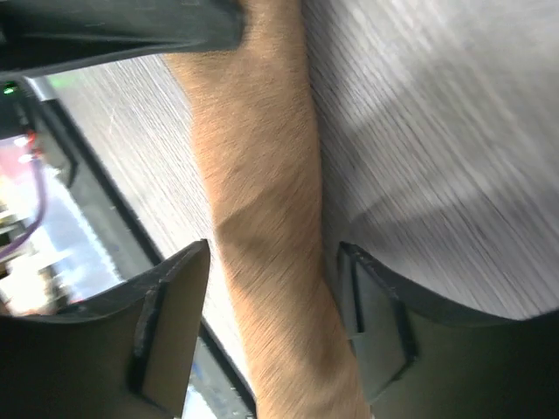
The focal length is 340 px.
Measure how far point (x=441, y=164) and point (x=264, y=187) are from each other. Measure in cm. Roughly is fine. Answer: 6cm
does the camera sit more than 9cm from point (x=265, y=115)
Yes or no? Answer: Yes
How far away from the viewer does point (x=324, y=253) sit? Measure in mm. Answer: 168mm
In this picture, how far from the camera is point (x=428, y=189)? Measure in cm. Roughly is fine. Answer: 12cm
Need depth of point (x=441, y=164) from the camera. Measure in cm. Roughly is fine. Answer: 11cm
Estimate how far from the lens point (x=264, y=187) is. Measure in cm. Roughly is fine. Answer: 13cm
